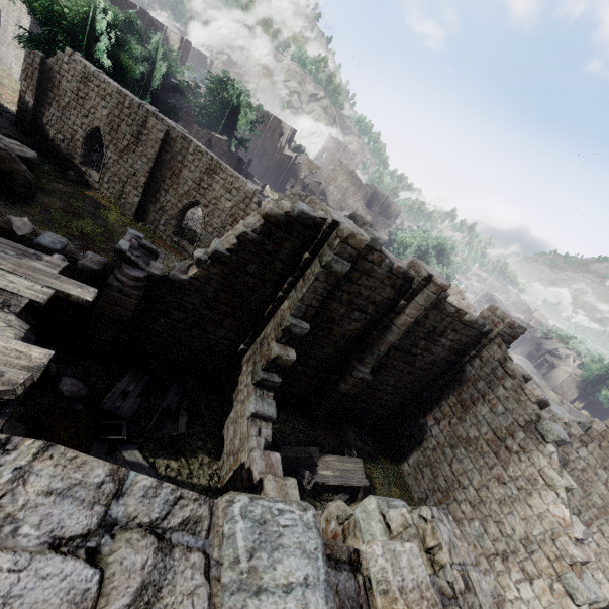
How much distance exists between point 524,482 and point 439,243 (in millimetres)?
69514

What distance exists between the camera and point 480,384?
13.9 m

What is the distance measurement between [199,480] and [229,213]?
14779mm

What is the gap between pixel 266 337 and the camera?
1131cm

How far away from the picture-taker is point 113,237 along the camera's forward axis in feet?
59.8

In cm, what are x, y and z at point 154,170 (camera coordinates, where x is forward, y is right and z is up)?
(2024, -947, 848)

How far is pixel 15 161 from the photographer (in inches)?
608

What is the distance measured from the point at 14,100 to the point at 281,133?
5908cm

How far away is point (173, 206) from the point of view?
20628 mm

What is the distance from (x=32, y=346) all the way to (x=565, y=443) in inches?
588

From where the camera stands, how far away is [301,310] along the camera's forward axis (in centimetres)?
1052

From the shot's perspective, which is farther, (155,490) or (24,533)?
(155,490)

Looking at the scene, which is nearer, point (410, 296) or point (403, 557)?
point (403, 557)

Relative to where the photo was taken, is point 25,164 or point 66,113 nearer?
point 25,164

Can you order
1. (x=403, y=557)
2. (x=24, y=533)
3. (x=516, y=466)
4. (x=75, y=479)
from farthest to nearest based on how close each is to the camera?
(x=516, y=466), (x=403, y=557), (x=75, y=479), (x=24, y=533)

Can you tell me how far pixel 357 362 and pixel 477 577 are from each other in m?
9.52

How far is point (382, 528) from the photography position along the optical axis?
15.4 ft

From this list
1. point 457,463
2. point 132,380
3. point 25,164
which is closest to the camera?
point 132,380

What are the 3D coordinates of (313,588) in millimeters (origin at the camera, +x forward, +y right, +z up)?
(1685, 47, -1477)

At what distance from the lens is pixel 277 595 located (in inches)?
61.7

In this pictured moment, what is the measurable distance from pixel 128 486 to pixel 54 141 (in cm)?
2887

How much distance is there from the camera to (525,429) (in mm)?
11862

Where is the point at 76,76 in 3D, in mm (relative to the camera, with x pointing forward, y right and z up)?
(20003, -14236, 14263)
